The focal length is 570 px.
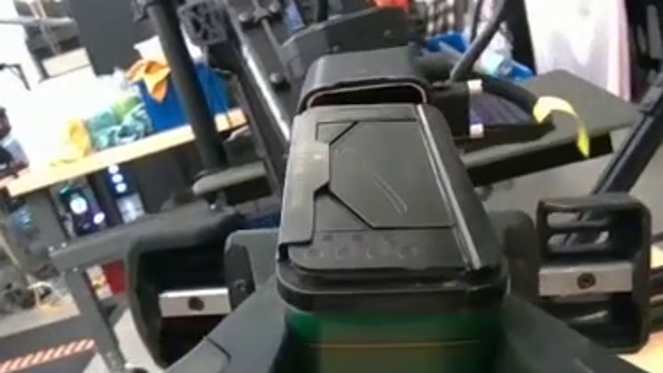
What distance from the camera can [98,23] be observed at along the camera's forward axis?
257.8 cm

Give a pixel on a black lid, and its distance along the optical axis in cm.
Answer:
[377,177], 8.8 cm

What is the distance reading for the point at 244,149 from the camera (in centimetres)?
106.7

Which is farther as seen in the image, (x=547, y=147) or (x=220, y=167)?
(x=220, y=167)

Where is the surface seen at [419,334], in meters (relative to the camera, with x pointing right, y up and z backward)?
(0.012, -0.019, -0.074)

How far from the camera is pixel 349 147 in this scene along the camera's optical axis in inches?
3.78

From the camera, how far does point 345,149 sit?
96mm

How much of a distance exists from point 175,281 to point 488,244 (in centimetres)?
17.2

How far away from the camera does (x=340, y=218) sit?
8.1 centimetres

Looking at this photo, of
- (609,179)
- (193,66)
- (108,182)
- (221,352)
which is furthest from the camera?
(108,182)

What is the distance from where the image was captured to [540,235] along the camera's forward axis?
0.21 metres

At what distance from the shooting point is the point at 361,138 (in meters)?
0.10

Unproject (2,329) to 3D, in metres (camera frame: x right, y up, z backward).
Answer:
(-2.061, -0.898, -3.536)

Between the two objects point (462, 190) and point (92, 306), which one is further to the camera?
point (92, 306)

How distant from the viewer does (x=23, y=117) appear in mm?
2040

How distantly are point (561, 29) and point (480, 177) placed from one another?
3539 millimetres

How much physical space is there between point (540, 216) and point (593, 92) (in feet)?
3.41

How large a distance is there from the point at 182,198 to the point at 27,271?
234.3cm
